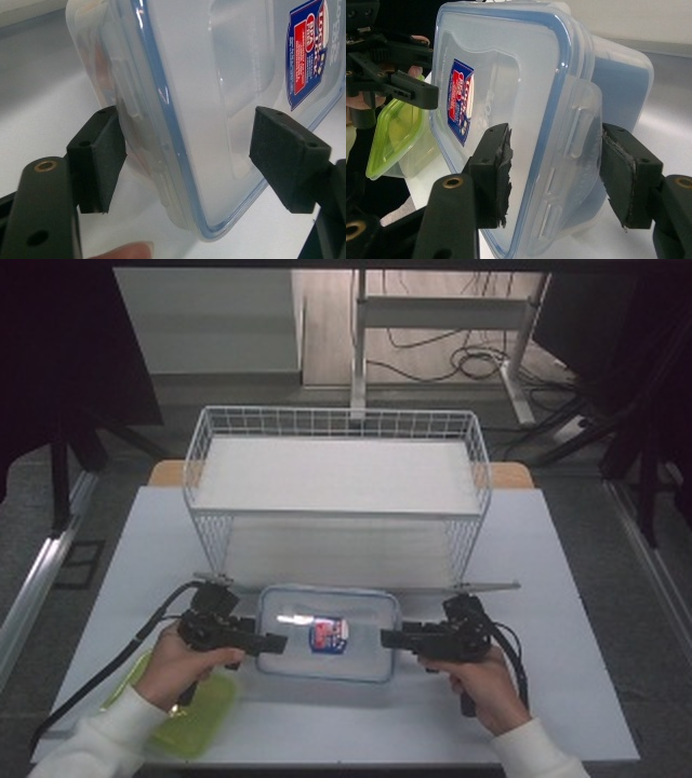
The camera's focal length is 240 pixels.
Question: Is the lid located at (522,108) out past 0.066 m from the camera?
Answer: Yes.

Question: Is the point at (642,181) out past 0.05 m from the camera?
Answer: Yes.

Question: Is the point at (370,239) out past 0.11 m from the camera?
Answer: No.

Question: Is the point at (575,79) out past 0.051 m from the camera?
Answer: Yes.

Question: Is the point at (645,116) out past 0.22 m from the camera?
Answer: No.

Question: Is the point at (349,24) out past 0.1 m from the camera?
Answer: Yes.

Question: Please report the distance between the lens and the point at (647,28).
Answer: 0.183 m.

